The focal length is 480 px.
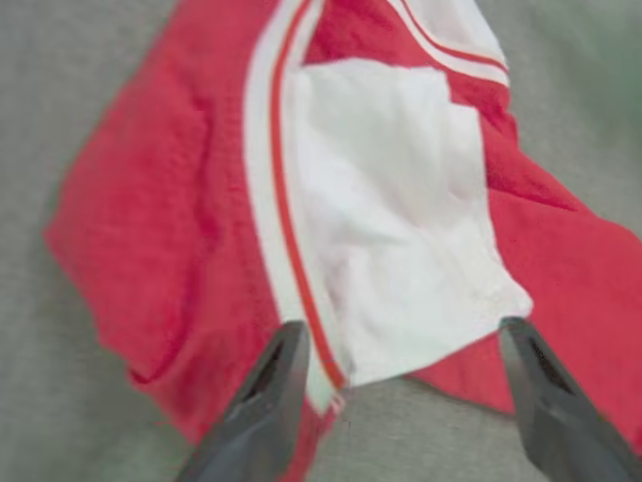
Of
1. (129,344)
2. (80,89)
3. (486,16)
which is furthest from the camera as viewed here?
(486,16)

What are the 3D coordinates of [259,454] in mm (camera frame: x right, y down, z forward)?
(-10, 34, 79)

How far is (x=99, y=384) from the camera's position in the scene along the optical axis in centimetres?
16.4

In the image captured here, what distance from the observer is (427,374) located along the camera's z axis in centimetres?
18.3

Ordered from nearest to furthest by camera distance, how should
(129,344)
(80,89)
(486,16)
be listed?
(129,344)
(80,89)
(486,16)

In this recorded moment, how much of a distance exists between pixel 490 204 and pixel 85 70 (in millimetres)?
173

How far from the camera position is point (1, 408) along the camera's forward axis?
157 millimetres

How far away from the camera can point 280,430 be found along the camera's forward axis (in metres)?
0.084

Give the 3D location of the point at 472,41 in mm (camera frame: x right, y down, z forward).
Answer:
(76, -102, 238)

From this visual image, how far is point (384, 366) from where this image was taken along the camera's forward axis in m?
0.173

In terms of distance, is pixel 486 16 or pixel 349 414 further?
pixel 486 16

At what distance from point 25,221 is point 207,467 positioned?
14.0 cm

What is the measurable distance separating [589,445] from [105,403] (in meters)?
0.145

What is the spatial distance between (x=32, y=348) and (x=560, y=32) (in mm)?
310

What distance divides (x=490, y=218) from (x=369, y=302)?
0.074 meters

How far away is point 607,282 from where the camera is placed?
0.707 ft

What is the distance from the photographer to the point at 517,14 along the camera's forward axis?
0.893 feet

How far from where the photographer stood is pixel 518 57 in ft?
0.851

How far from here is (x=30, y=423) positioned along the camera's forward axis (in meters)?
0.157

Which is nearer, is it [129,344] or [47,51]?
[129,344]

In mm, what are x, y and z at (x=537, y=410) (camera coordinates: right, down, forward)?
(37, 29, 77)

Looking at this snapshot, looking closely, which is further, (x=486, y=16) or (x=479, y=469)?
(x=486, y=16)

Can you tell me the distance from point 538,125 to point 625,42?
0.434 feet
